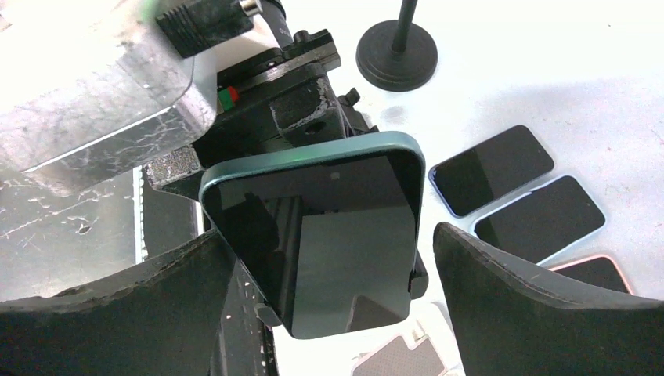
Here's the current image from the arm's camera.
distance camera to the black stand at pixel column 397, row 52: 456mm
breadth of the phone at pixel column 508, row 160: 68mm
